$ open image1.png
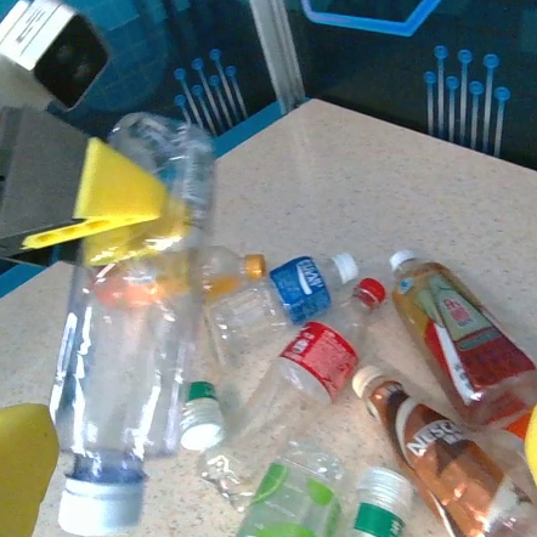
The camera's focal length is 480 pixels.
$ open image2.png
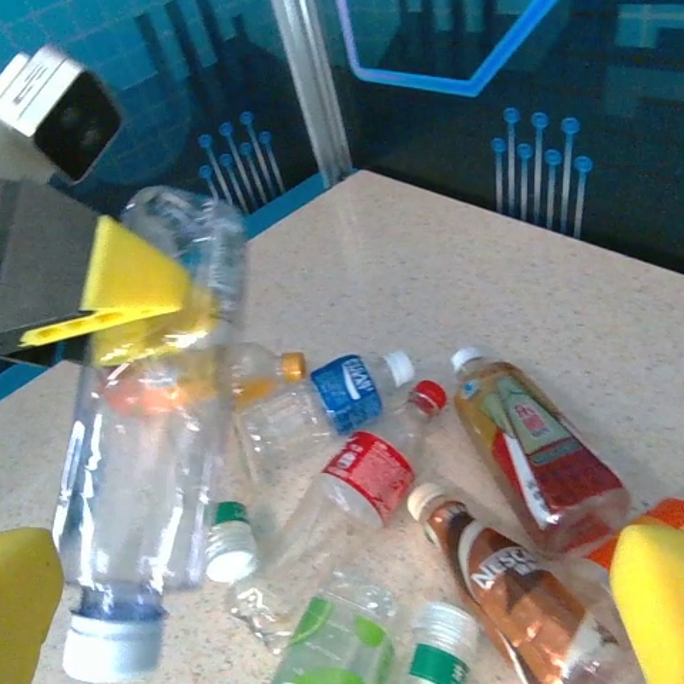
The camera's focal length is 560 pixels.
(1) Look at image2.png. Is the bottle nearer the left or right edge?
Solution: Right.
